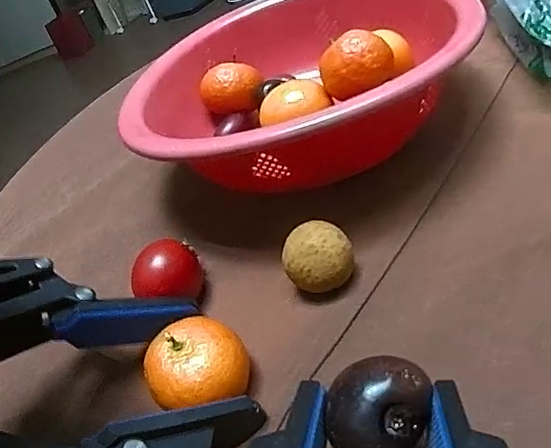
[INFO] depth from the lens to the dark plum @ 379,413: 10 cm
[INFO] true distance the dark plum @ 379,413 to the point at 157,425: 7 cm
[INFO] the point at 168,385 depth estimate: 16 cm
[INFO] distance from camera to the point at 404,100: 19 cm
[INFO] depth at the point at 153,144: 21 cm
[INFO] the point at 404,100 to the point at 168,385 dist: 14 cm
